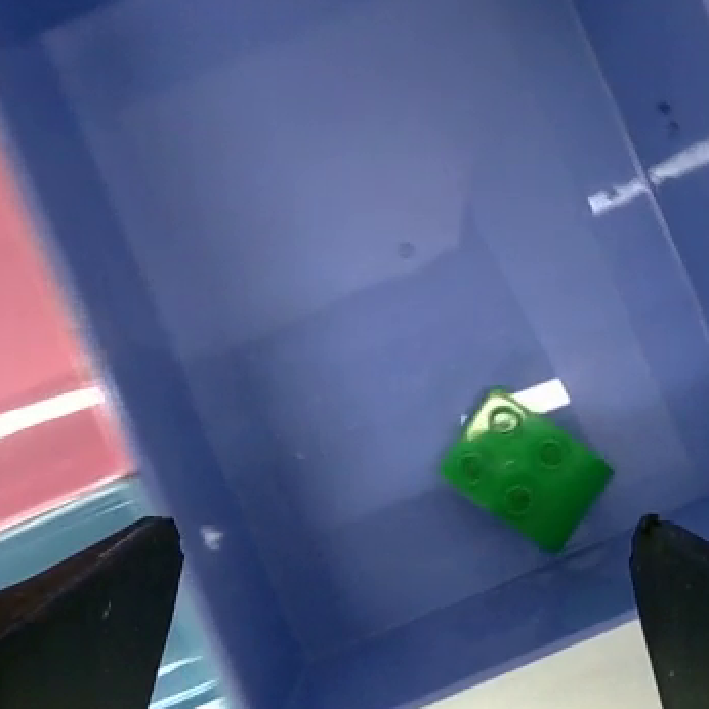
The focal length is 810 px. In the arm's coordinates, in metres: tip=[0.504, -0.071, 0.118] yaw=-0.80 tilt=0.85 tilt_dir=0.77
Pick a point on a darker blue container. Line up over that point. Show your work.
Darker blue container: pixel (367, 201)
Where the gripper would land: (408, 488)
Error right in the image ≈ -0.012 m
Error up in the image ≈ 0.091 m
Image right, in the arm's axes = (cos(yaw), sin(yaw)) = (cos(-0.80), sin(-0.80)) = (0.697, -0.717)
Image up, in the arm's axes = (-sin(yaw), cos(yaw)) = (0.717, 0.697)
Move = error right × image right + error up × image up = -0.012 × (0.697, -0.717) + 0.091 × (0.717, 0.697) = (0.057, 0.072) m
Target = tip + move = (0.504, -0.071) + (0.057, 0.072) = (0.561, 0.001) m
Length of the move = √(0.057² + 0.072²) = 0.092 m
Lined up before the move (within 0.02 m)? 0.092 ≥ 0.02, so no
